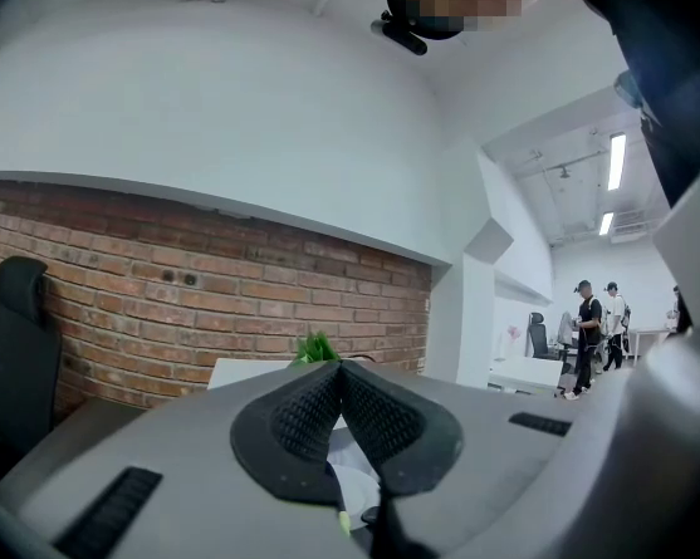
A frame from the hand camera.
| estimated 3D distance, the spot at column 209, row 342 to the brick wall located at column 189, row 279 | 7.7 in. |
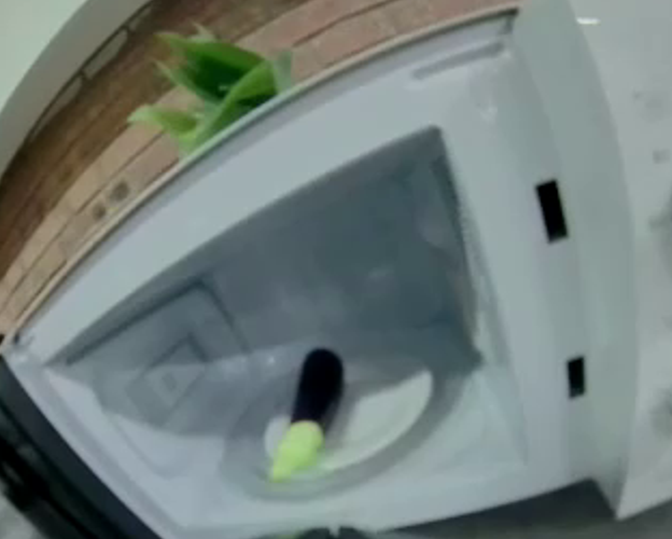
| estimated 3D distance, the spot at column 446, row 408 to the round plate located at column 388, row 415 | 1.9 in. |
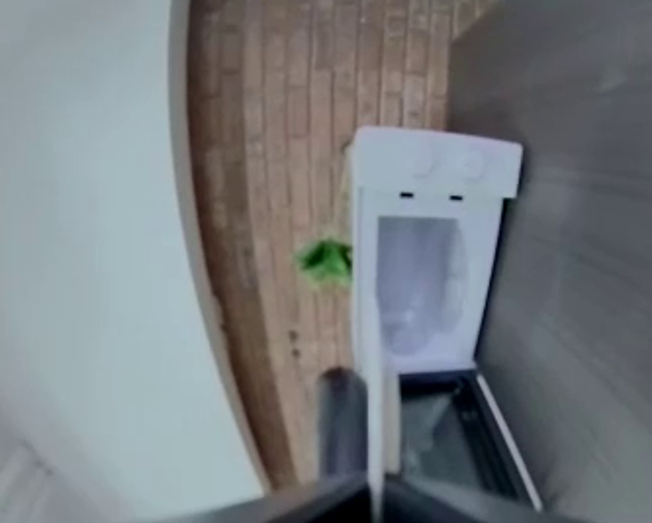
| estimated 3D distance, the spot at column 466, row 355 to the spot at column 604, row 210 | 14.4 in. |
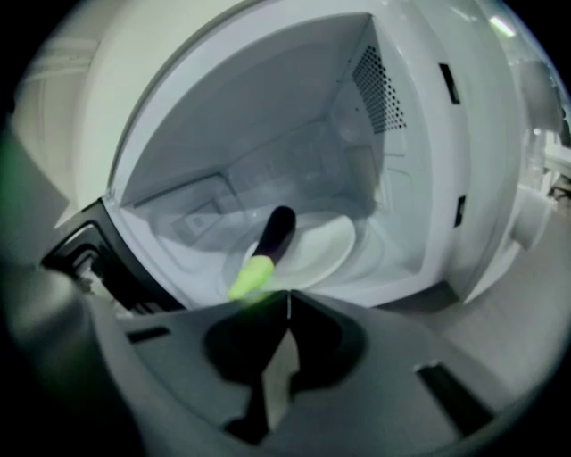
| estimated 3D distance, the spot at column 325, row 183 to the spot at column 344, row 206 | 3.4 in. |
